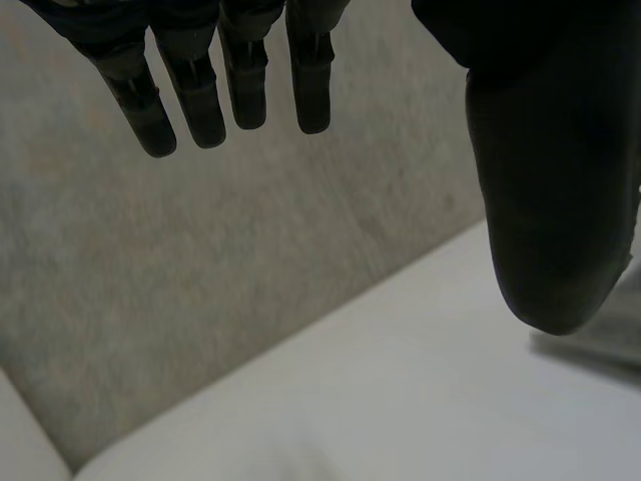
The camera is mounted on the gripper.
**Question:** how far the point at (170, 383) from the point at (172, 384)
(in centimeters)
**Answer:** 0.3 centimeters

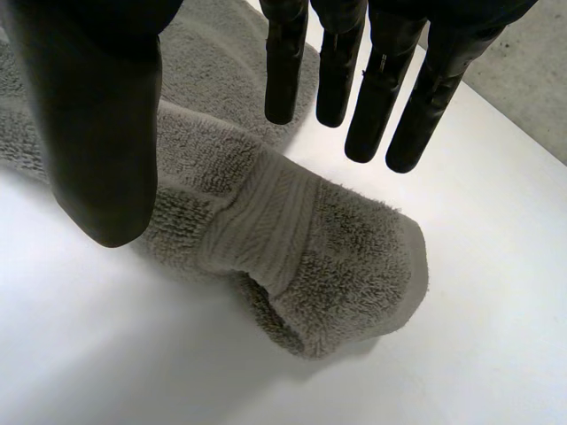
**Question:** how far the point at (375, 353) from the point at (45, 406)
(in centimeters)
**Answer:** 16.0 centimeters

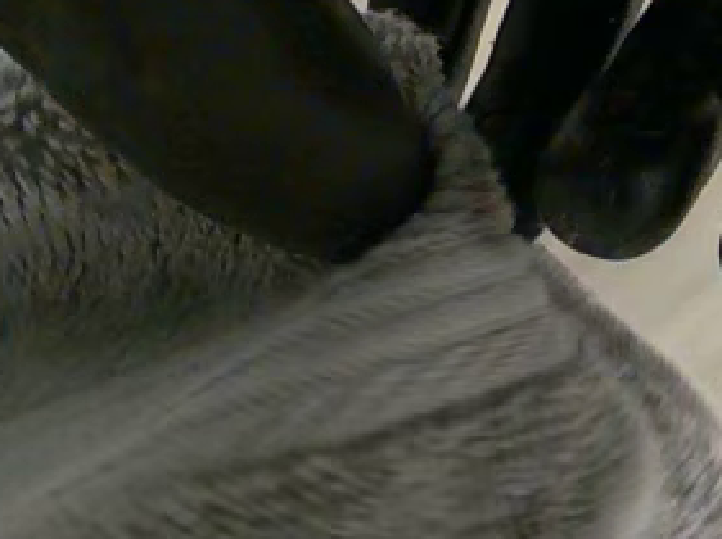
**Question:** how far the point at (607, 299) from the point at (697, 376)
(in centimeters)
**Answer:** 7.0 centimeters

